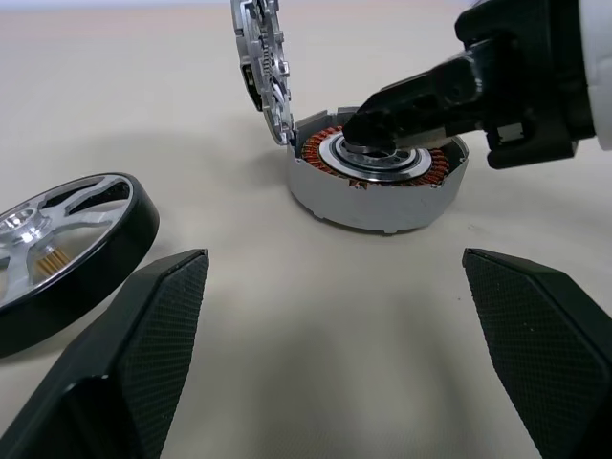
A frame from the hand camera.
Operator: Is the motor housing at x=378, y=182 located more distant from the camera compared to the surface at x=542, y=27?
Robot: yes
Operator: depth from camera for the surface at x=246, y=29
Use m.
Robot: approximately 0.135 m
Operator: The surface at x=367, y=138 and the surface at x=532, y=411: which of them is farther from the lens?
Robot: the surface at x=367, y=138
